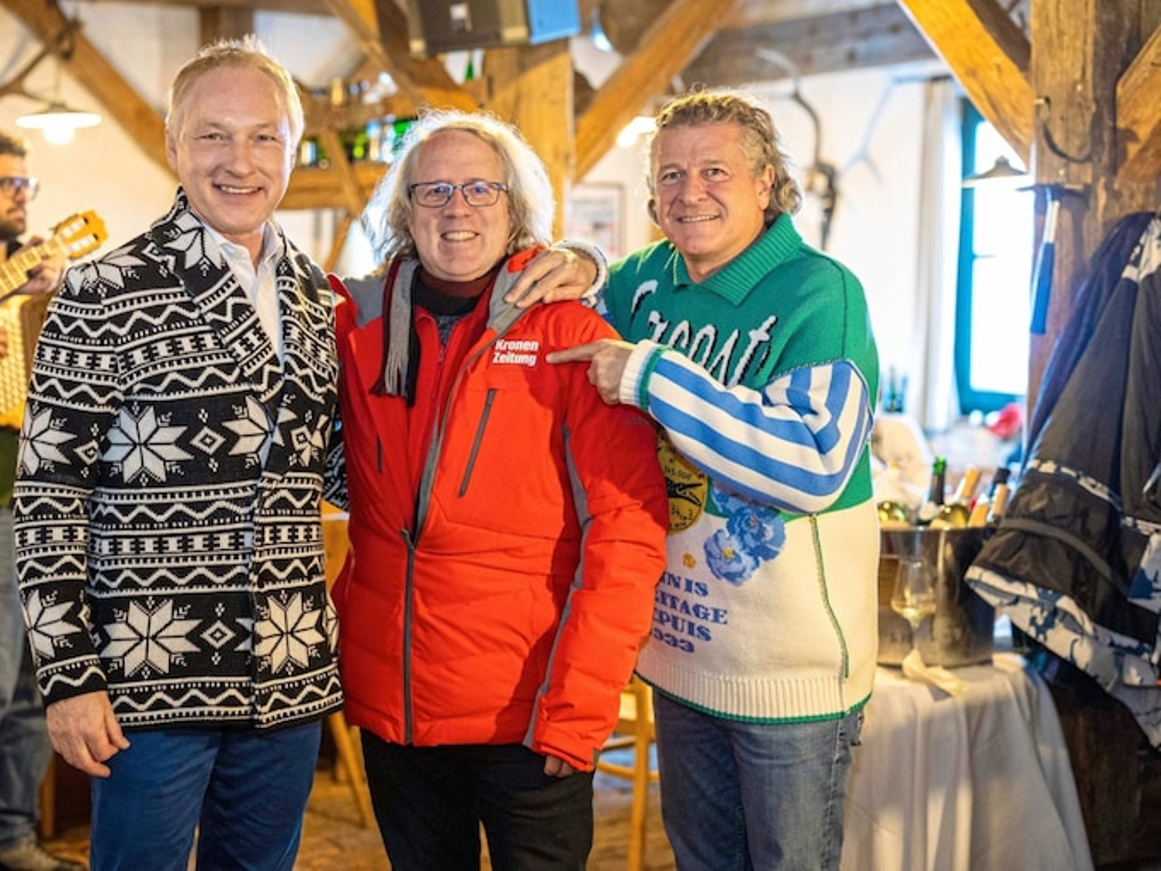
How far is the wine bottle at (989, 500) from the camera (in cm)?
306.9
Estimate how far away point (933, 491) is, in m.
3.277
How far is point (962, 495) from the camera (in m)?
3.031
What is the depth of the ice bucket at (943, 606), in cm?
291.4
